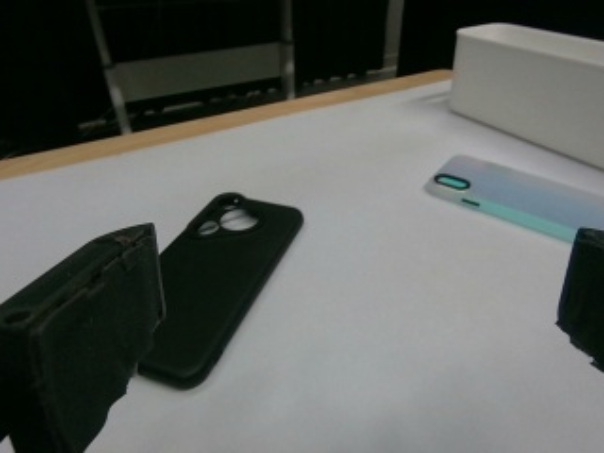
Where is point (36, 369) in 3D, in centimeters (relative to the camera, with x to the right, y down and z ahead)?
(-3.5, 1.9, 5.5)

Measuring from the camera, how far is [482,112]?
0.47 m

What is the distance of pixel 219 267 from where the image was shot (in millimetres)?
272

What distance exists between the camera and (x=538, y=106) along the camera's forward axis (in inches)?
16.33

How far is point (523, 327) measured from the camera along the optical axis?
9.32 inches

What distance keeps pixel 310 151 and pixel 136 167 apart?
0.17 meters

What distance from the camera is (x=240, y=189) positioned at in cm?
37.1

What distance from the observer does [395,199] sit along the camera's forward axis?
35.4 centimetres

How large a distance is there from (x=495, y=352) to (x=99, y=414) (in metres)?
0.21

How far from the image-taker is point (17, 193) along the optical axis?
0.37m

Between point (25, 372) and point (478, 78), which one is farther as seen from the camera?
point (478, 78)

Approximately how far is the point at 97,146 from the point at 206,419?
39.4cm

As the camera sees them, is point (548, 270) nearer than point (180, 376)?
No

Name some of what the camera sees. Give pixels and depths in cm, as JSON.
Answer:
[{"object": "long white bin", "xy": [586, 99], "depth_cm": 37.5}, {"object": "black phone case", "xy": [218, 278], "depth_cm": 26.3}, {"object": "iridescent pink-to-teal phone case", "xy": [520, 199], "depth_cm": 34.9}]

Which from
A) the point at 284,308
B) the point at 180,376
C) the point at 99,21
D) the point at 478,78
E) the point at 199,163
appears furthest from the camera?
the point at 99,21

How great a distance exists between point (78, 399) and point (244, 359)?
0.17 meters

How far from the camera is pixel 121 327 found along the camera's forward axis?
0.07m

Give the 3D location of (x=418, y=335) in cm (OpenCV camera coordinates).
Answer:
(6.8, 6.3, 23.4)
